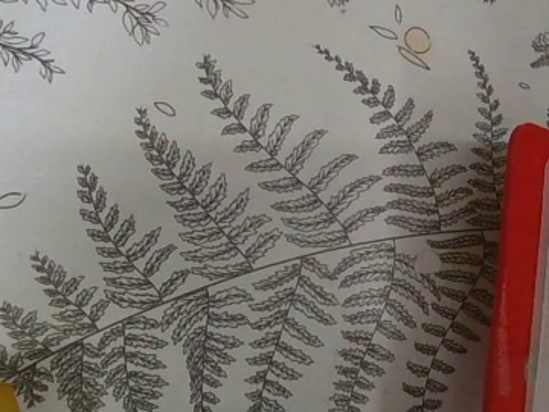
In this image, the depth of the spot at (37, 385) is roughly 5.0 inches.
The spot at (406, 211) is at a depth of 5.9 inches.
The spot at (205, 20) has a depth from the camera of 5.6 inches.
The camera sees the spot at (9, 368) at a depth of 5.0 inches.
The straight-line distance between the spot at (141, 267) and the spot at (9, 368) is 1.3 inches.
